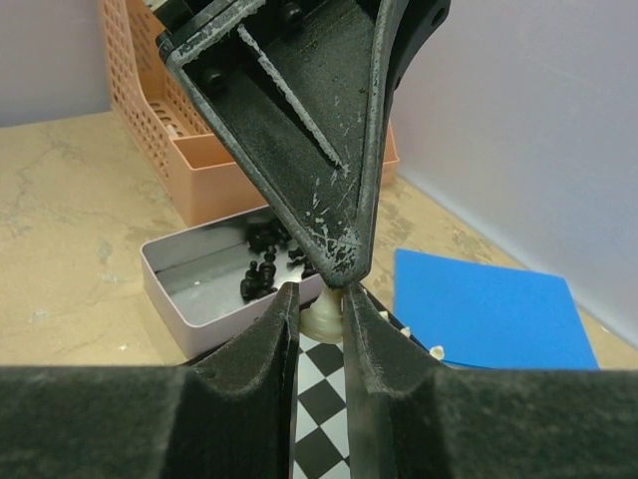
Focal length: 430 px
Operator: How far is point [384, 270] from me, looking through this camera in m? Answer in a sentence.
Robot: In this image, the depth of point [384, 270] is roughly 0.529 metres.
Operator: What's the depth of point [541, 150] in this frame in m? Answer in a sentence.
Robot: From where the picture was taken, point [541, 150] is about 0.547 metres away.
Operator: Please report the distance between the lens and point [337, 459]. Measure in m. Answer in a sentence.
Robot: Looking through the camera, point [337, 459] is about 0.333 metres away.
